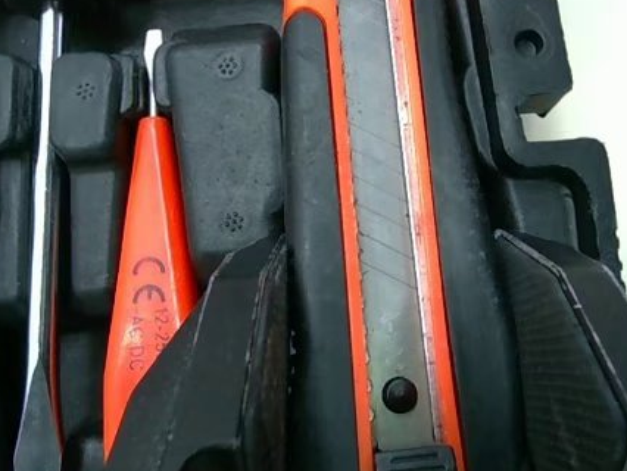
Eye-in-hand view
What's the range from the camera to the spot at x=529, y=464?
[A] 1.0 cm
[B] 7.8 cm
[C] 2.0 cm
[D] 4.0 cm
[B] 7.8 cm
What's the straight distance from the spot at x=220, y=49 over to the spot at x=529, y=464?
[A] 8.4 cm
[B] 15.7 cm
[A] 8.4 cm
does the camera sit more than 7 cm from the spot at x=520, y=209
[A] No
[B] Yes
[B] Yes
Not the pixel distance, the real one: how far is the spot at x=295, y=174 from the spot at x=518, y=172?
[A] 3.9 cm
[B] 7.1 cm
[A] 3.9 cm
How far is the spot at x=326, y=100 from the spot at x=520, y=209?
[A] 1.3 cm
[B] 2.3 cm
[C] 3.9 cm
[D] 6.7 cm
[C] 3.9 cm
